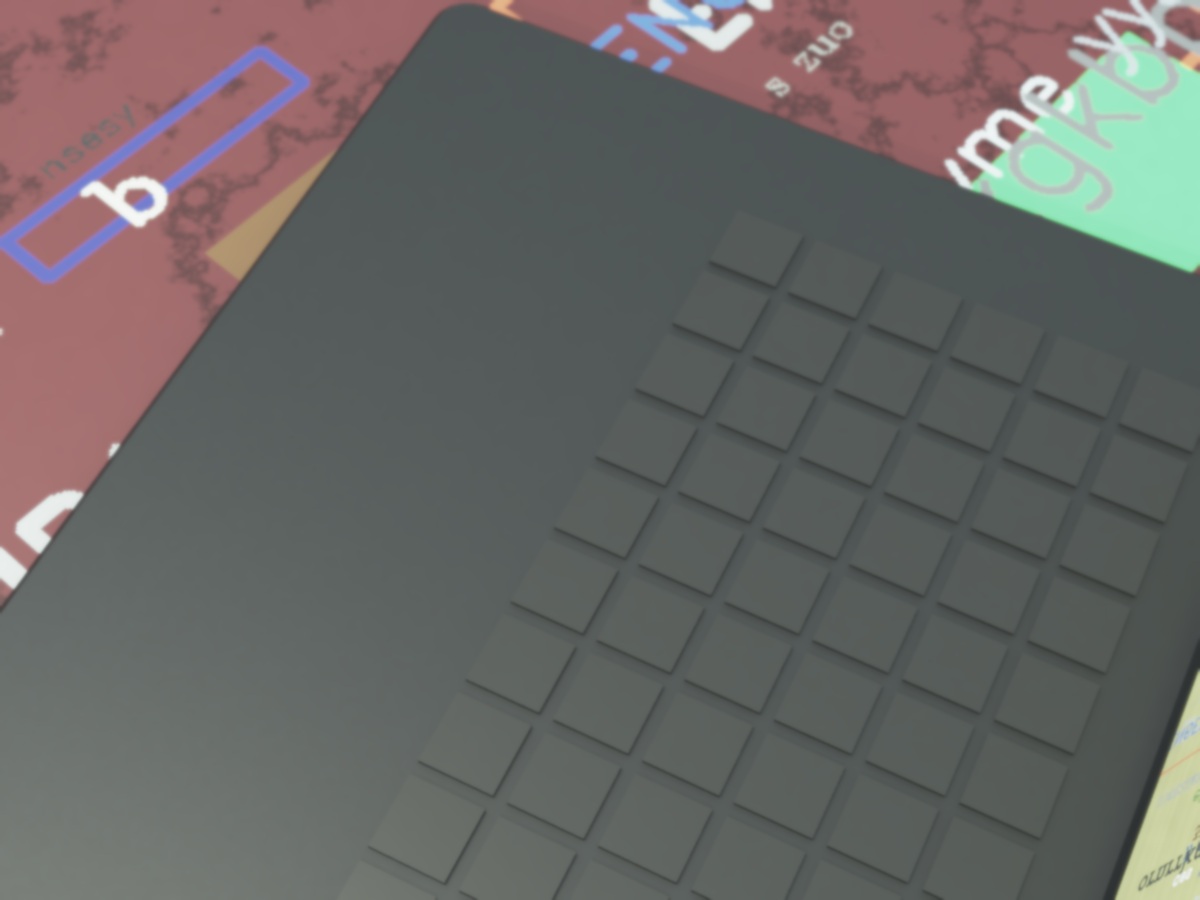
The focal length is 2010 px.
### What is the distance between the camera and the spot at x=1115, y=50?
0.497 meters

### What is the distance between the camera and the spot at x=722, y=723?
0.385 meters

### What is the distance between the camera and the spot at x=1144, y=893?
0.346 meters

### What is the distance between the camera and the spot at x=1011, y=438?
0.422 meters

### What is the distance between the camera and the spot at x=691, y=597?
0.400 meters

